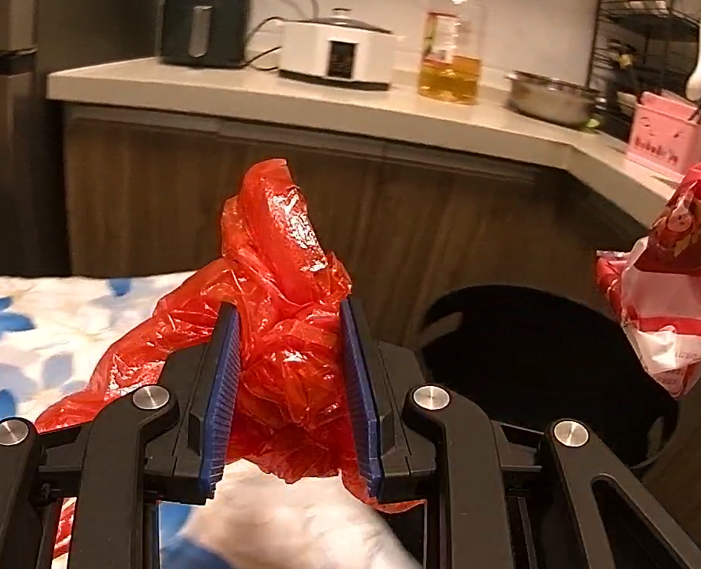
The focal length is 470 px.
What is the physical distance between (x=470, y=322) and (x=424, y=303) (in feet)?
1.670

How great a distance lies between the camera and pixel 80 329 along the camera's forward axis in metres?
0.365

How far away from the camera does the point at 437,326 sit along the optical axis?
0.391 m

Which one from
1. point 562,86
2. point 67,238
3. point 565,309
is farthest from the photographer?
point 562,86

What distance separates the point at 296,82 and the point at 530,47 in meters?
0.757

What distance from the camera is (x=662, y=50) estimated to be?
1051 millimetres

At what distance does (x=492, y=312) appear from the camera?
0.418 m

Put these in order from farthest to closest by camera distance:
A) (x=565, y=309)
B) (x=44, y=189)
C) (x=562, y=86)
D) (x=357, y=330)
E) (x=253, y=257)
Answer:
(x=562, y=86), (x=44, y=189), (x=565, y=309), (x=253, y=257), (x=357, y=330)

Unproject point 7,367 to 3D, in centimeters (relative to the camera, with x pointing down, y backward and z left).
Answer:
(7.8, -28.4, 25.6)

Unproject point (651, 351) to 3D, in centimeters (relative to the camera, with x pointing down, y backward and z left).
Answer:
(3.0, -14.6, -11.1)

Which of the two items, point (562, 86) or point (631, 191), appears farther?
point (562, 86)

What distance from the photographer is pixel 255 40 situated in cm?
108.2

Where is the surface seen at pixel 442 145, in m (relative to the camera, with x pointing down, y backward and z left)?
(-0.228, -0.754, -0.159)

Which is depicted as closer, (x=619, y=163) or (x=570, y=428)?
(x=570, y=428)

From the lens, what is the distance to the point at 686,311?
0.143 meters

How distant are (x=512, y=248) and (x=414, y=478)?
860 mm

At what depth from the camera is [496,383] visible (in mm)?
445

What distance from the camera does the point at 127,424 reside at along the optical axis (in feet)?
0.233

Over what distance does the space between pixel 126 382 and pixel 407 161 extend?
73.0cm

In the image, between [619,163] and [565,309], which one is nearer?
[565,309]

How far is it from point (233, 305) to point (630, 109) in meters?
1.297

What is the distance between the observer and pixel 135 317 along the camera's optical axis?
41.0cm

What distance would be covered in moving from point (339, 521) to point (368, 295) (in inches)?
25.74
